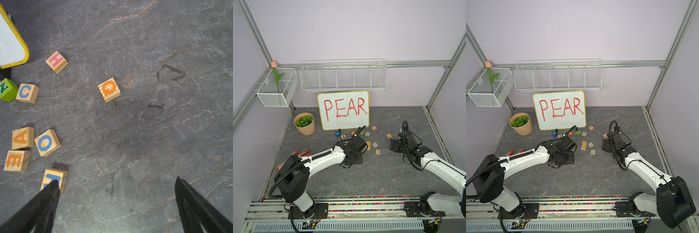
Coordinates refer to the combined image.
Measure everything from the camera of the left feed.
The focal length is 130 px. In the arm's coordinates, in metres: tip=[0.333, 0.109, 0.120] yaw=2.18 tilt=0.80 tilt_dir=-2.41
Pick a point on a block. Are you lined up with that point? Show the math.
Block: pixel (22, 138)
Spot straight below the gripper: (126, 175)
Error right in the image: about -0.171 m
Error up in the image: about 0.051 m
Image right, in the arm's axes = (cos(yaw), sin(yaw)) = (cos(2.18), sin(2.18)) = (-0.572, 0.820)
Image up, in the arm's axes = (-sin(yaw), cos(yaw)) = (-0.820, -0.572)
Move = error right * image right + error up * image up = -0.171 * (-0.572, 0.820) + 0.051 * (-0.820, -0.572) = (0.056, -0.169) m
New position = tip + move = (0.333, 0.109) + (0.056, -0.169) = (0.389, -0.060) m
Length of the move = sqrt(0.056^2 + (-0.169)^2) = 0.178 m
Lined up (within 0.02 m)? 0.178 >= 0.02, so no
